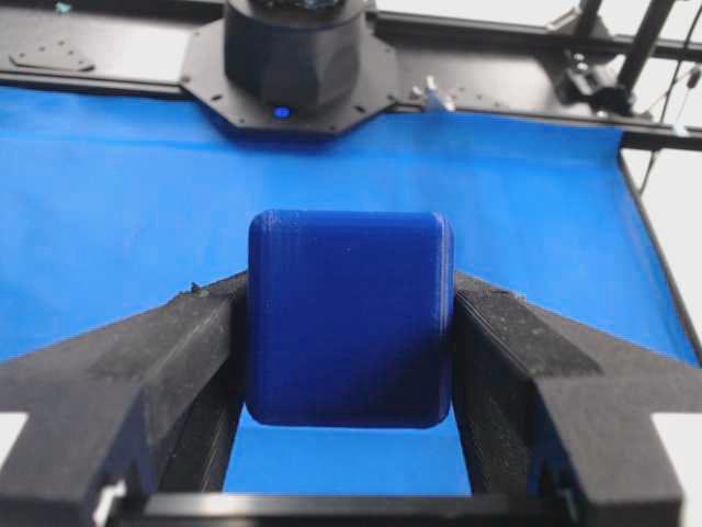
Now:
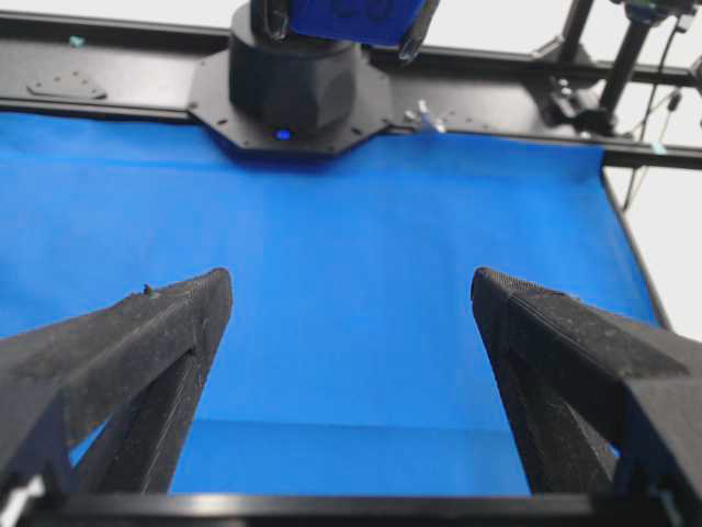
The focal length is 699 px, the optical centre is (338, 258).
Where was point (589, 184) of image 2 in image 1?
[606, 168]
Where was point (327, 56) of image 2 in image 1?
[329, 28]
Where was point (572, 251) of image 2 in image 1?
[587, 241]
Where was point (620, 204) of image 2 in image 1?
[637, 187]
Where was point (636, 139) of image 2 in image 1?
[656, 120]
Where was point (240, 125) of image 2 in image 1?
[236, 102]
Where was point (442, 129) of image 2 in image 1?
[451, 106]
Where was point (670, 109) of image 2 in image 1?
[690, 86]
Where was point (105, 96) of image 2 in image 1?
[93, 68]
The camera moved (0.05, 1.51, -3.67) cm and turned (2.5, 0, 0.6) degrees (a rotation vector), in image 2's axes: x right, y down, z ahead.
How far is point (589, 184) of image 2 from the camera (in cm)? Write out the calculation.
In image 1: (606, 168)
Lens distortion: small
Without the rotation = (606, 168) rotated by (-2.5, 0, -0.6) degrees = (604, 196)
Shift in x = 604 - 589 = 15 px
Pixels from centre = 604 - 338 = 266 px
Depth = (focal length × move right - pixels from centre × move ahead) / shift = (699 × 0.05 - 266 × (-3.67)) / 15 = (34.95 - (-976.22)) / 15 = 1011.17 / 15 = 67.4 cm
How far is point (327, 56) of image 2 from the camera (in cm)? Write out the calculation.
In image 1: (329, 28)
Lens distortion: small
Without the rotation = (329, 28) rotated by (-2.5, 0, -0.6) degrees = (327, 61)
Shift in y = 61 - 56 = 5 px, too small to triangulate
Estimated depth ≈ 62.1 cm
